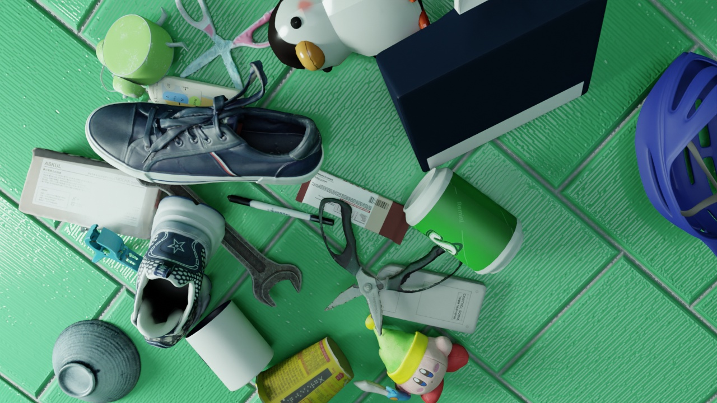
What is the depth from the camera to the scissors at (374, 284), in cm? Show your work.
Edge pixels: (319, 203), (458, 269)
Real span across the view ~ 20.7 cm
Span in pixels = sqrt((458 - 319)**2 + (269 - 203)**2) = 154 px
Focal length ~ 510 px
Distance = focal length * real span / span in pixels = 510 * 20.7 / 154 = 68.6 cm
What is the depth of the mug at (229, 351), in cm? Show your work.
Edge pixels: (205, 317), (256, 376)
Real span across the view ~ 11.1 cm
Span in pixels = sqrt((256 - 205)**2 + (376 - 317)**2) = 78 px
Distance = focal length * real span / span in pixels = 510 * 11.1 / 78 = 72.6 cm
